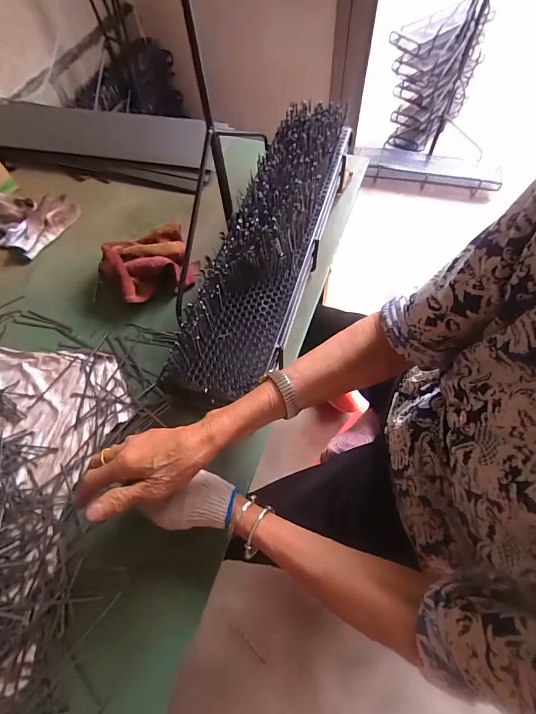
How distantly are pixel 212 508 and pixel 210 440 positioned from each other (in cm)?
12.2

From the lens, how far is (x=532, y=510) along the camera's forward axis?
22.4 cm

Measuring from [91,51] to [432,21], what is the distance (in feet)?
4.801

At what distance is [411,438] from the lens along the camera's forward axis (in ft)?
1.429

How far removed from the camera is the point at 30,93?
44.65 inches

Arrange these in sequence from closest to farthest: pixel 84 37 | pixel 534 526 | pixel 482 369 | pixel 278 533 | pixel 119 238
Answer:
pixel 534 526, pixel 482 369, pixel 278 533, pixel 119 238, pixel 84 37

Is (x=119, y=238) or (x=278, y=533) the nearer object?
(x=278, y=533)

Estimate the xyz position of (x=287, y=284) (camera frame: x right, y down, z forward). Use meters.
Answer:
(0.030, -0.111, 0.532)

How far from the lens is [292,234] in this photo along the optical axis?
521mm

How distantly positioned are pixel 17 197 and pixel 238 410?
768 millimetres

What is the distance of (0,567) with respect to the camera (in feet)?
1.467

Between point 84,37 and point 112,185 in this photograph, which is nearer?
point 112,185

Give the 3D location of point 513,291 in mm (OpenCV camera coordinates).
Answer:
(171, -46, 242)

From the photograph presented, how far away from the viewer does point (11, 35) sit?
3.418 feet

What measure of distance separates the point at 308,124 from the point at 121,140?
54.4cm

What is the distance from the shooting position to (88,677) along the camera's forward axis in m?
0.441

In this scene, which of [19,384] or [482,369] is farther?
[19,384]

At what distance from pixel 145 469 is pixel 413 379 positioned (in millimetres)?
364

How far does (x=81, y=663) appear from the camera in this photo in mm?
443

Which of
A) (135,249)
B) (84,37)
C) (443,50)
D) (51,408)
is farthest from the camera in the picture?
(443,50)

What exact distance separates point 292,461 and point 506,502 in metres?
0.799

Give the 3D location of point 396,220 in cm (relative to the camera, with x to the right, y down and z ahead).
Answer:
(64.5, -68.3, 173.9)

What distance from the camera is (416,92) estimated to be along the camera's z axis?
1.629m
